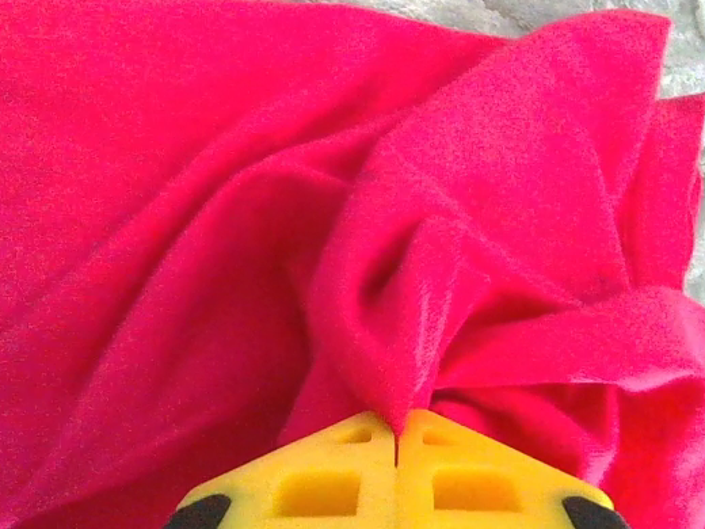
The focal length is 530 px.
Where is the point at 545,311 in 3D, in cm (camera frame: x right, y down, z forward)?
(5.6, 1.4, 15.1)

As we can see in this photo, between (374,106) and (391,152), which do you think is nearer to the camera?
(391,152)

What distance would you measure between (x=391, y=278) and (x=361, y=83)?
8.5cm

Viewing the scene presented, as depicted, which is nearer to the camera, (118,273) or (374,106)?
(118,273)

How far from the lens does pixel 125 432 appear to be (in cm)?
13.7

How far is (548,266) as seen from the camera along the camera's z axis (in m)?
0.176

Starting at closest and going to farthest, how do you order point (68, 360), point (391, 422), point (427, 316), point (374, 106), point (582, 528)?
point (582, 528) → point (391, 422) → point (427, 316) → point (68, 360) → point (374, 106)

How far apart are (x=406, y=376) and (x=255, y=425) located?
7.3 centimetres

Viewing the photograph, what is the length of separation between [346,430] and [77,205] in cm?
9.9

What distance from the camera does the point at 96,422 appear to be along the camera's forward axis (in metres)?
0.135

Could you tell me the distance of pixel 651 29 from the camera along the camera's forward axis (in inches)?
8.32

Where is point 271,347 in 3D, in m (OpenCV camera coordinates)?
(-0.023, 0.024, 0.156)

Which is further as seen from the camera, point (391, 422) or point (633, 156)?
point (633, 156)

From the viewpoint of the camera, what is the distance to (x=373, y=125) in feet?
0.549

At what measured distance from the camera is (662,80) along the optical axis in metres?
0.290

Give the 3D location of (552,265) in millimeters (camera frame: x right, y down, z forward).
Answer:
(68, 0, 177)

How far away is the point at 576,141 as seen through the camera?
0.187 m

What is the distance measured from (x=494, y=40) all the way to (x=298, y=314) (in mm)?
133

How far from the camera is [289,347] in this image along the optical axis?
0.517ft

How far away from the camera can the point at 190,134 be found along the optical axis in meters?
0.154

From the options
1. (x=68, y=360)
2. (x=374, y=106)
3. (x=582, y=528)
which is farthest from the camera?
(x=374, y=106)

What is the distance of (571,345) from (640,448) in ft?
0.155

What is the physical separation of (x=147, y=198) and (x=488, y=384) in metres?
0.103
